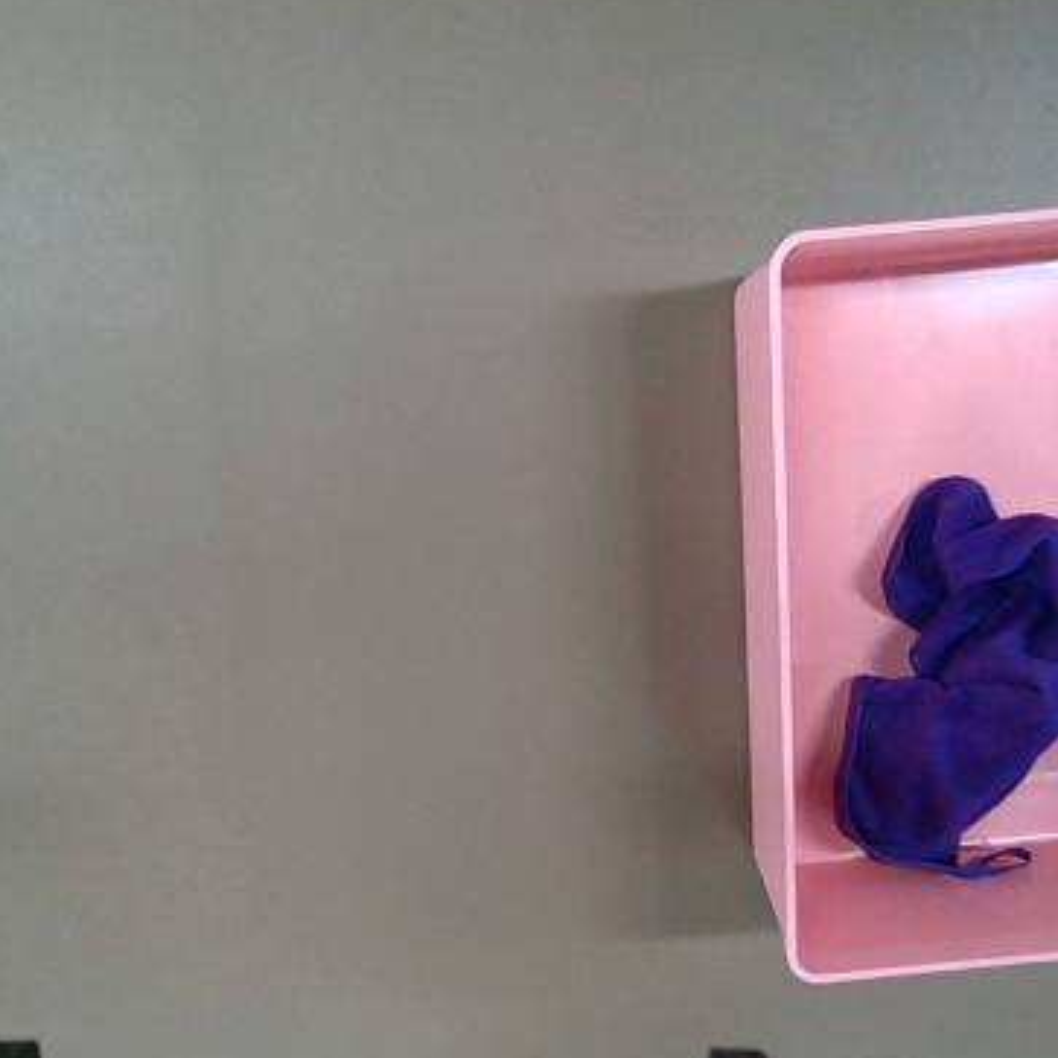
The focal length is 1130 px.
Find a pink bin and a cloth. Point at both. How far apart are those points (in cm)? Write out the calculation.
Pink bin: at (767, 601), depth ≈ 50.0 cm
Cloth: at (977, 668), depth ≈ 52.8 cm
Gap in the image plane ≈ 11.1 cm
Depth gap = 52.8 − 50.0 = 2.8 cm
Total distance = √(gap in the image plane² + depth gap²) = √(11.1² + 2.8²) = 11.4 cm
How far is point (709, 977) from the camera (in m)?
0.623
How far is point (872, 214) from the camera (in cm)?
51.9
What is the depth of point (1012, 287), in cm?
52.6
